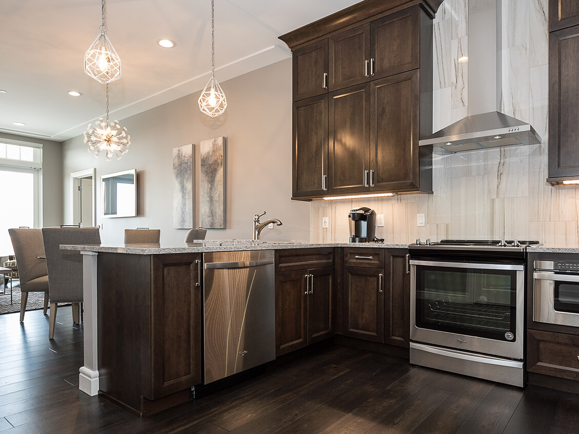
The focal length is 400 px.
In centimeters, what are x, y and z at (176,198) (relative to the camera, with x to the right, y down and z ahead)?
(-156, -26, 568)

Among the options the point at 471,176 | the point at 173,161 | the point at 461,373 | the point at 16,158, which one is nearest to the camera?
the point at 461,373

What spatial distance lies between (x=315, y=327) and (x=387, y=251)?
84 centimetres

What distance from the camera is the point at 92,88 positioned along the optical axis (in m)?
5.65

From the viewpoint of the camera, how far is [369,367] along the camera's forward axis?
9.49 ft

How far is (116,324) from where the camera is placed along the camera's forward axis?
7.78 ft

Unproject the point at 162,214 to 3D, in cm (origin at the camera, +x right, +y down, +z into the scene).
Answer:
(-185, -3, 600)

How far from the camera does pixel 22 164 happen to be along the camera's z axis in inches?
328

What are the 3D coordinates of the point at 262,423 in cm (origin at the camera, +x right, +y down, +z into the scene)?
(-13, 104, 204)

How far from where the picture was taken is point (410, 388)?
249cm

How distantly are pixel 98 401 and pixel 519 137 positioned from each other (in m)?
3.15

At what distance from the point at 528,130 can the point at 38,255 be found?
179 inches

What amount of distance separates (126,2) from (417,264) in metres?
3.18

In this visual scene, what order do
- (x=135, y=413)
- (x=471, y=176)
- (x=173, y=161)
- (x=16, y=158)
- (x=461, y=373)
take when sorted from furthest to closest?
(x=16, y=158) > (x=173, y=161) > (x=471, y=176) > (x=461, y=373) > (x=135, y=413)

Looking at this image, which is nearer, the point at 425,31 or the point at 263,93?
the point at 425,31

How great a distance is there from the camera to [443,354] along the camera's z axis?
2778mm

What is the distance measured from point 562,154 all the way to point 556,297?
3.08 ft

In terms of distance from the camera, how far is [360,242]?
3.48 metres

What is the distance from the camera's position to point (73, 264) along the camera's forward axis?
375 centimetres

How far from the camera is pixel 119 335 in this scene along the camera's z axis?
2339mm

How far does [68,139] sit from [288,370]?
7.73 meters

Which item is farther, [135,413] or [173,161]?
[173,161]
